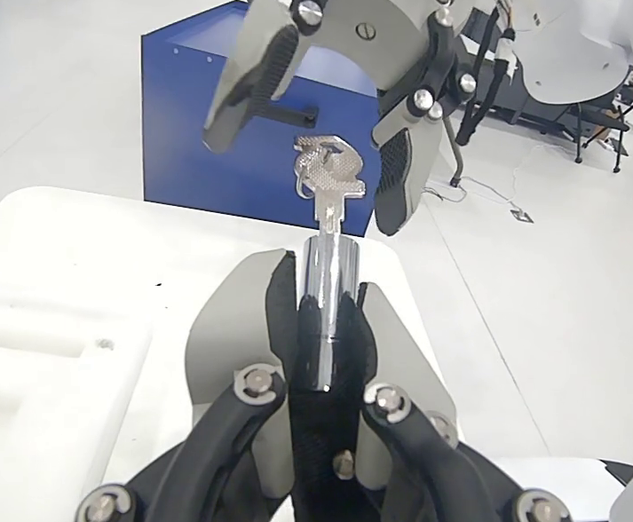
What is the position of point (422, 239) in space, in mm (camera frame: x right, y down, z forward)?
(510, -104, 2059)

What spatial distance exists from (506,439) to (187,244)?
1112mm

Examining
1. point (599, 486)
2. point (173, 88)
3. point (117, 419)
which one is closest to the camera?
point (117, 419)

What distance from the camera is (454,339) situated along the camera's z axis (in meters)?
1.522

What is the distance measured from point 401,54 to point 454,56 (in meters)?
0.023

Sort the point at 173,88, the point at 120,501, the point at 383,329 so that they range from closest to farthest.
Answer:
the point at 120,501 → the point at 383,329 → the point at 173,88

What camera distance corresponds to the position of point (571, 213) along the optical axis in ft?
9.161

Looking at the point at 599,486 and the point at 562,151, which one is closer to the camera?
the point at 599,486

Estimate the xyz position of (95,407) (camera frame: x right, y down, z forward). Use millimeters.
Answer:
(-186, 122, 348)

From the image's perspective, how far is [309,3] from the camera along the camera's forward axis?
15.4cm

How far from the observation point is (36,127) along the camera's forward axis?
199.7 centimetres

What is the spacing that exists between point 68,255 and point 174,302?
15.4 cm

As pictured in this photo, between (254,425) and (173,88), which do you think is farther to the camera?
(173,88)

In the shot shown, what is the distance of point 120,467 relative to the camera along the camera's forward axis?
344 mm

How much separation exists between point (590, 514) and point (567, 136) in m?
4.517

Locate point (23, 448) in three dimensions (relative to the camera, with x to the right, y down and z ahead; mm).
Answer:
(-223, 142, 308)

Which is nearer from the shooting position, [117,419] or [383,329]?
[383,329]

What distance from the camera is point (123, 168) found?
1.905 metres

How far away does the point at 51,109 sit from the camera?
2172 millimetres

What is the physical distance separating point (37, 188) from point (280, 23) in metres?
0.632

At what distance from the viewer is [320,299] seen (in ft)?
0.406

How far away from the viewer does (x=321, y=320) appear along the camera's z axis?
11.9cm

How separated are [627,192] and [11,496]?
4.285 m
